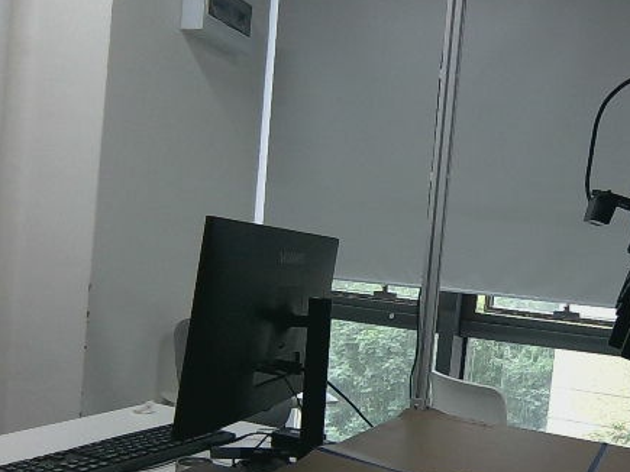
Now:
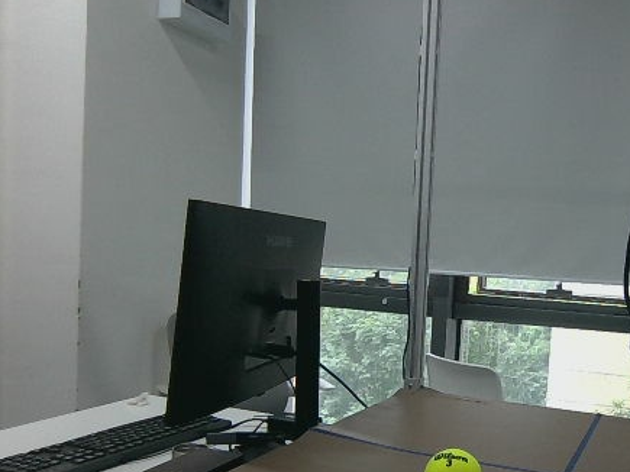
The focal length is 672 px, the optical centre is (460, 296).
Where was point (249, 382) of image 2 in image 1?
[257, 398]
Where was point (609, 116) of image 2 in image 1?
[623, 142]
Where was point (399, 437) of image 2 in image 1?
[404, 461]
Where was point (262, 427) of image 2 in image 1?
[266, 442]
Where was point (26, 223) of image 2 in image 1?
[40, 226]
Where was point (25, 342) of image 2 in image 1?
[33, 344]
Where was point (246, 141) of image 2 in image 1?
[262, 152]
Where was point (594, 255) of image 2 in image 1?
[601, 278]
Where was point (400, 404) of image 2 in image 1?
[406, 425]
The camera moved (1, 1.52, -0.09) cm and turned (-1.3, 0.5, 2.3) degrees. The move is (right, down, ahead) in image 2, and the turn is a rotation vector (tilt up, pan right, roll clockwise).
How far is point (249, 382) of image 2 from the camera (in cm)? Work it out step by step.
Same point in image 1: (257, 398)
Lens distortion: small
Corrected for the turn = (257, 398) rotated by (1.3, -0.5, -2.3) degrees = (255, 391)
Parallax in y = 391 - 382 = 9 px, too small to triangulate
Estimated depth: about 112.4 cm
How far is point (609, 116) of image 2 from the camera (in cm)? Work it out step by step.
Same point in image 1: (623, 142)
Lens distortion: small
Corrected for the turn = (623, 142) rotated by (1.3, -0.5, -2.3) degrees = (611, 120)
Parallax in y = 120 - 116 = 4 px, too small to triangulate
Estimated depth: about 243.4 cm
